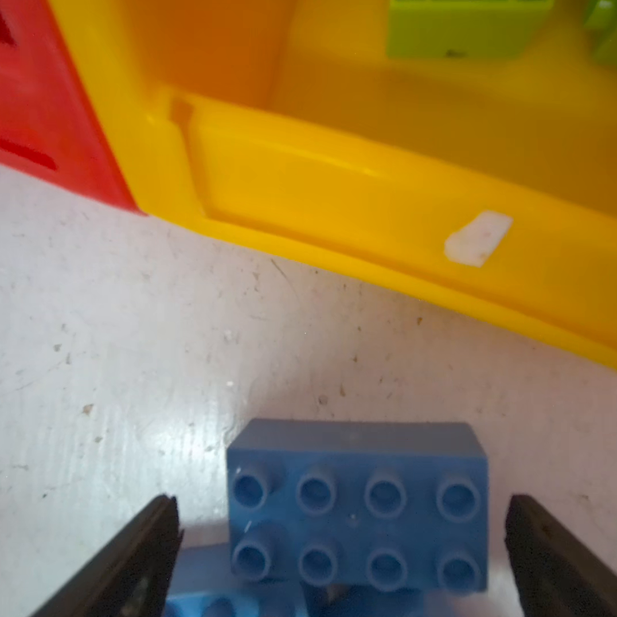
Question: Need the left-right offset of the blue brick at pixel [356, 514] wrt the fingertips. I need it in cm.
Answer: right by 0.6 cm

